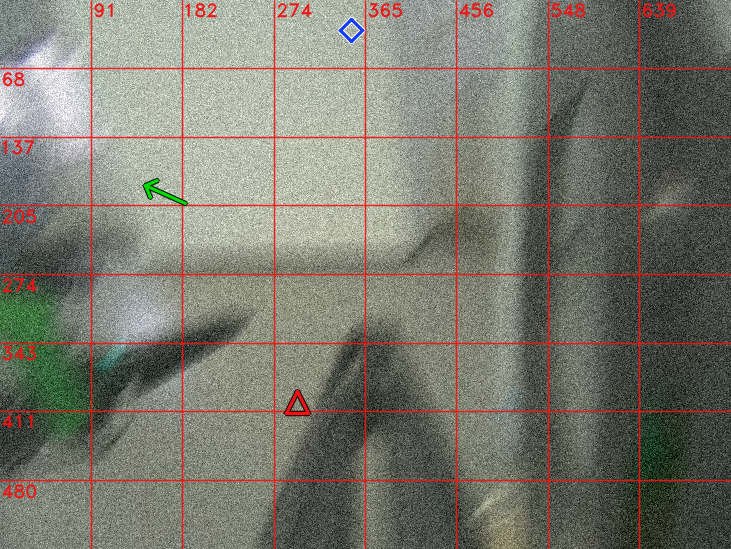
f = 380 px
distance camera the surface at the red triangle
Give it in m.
0.88
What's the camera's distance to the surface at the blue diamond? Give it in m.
1.52
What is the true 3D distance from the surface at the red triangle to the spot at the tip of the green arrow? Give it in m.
1.86
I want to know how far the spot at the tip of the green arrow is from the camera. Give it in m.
2.12
